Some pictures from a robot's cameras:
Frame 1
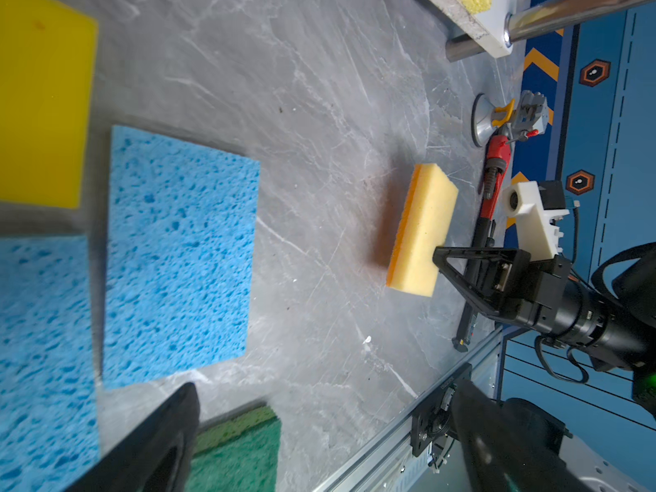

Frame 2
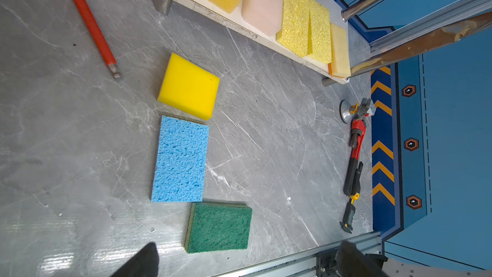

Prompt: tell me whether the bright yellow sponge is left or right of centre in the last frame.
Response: right

